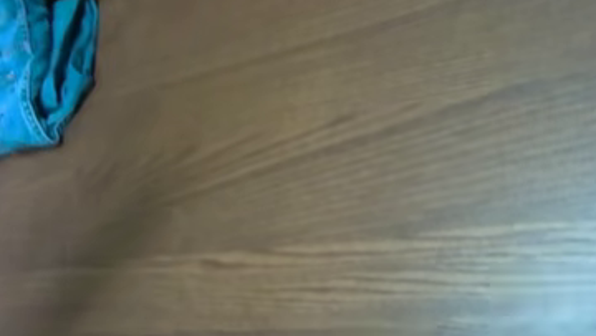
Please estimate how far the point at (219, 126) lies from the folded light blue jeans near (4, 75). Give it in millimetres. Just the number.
349

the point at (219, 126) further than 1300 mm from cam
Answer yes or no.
No

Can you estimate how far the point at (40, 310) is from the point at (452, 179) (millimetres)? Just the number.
486

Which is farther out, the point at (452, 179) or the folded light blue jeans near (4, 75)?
folded light blue jeans near (4, 75)

